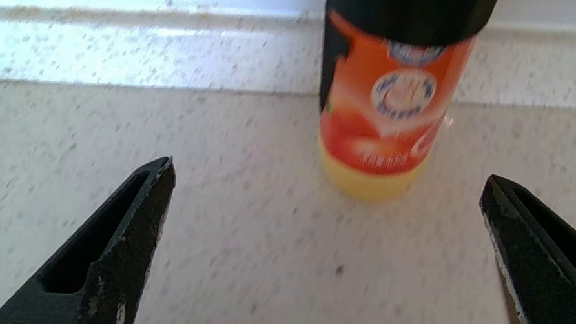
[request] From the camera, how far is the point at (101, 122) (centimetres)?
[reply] 25.0
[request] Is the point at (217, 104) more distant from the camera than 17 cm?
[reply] Yes
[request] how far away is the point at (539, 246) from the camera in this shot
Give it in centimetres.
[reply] 8.8
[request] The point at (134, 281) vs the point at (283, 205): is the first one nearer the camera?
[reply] Yes
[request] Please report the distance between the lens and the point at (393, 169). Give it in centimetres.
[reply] 18.7
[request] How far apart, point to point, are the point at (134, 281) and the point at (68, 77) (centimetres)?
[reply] 21.6
